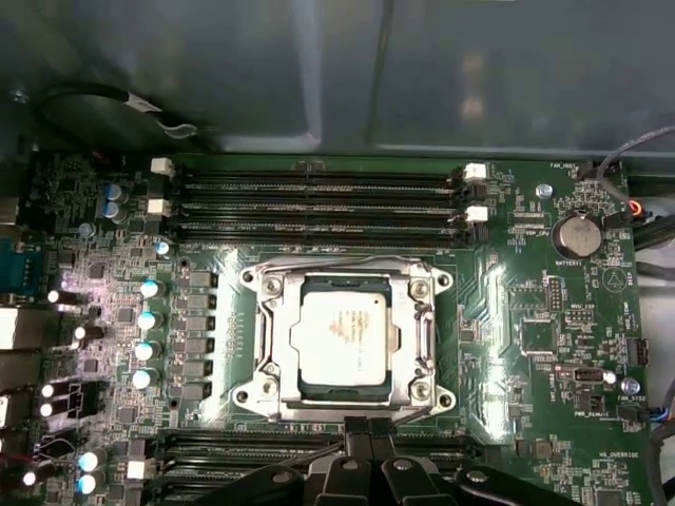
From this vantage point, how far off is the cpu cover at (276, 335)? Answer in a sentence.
The camera sees the cpu cover at (276, 335) at a depth of 19.3 cm.

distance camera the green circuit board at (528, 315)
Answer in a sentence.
The estimated depth of the green circuit board at (528, 315) from the camera is 20.0 cm.

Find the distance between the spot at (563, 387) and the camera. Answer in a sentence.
The distance from the camera to the spot at (563, 387) is 19.5 cm.

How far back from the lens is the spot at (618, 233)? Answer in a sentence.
In this image, the depth of the spot at (618, 233) is roughly 20.7 cm.

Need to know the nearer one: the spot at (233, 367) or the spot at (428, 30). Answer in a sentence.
Out of the spot at (233, 367) and the spot at (428, 30), closest to the camera is the spot at (428, 30).

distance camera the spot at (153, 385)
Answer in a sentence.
The camera is separated from the spot at (153, 385) by 19.4 cm.

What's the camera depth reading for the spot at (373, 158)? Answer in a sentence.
The image puts the spot at (373, 158) at a depth of 21.1 cm.

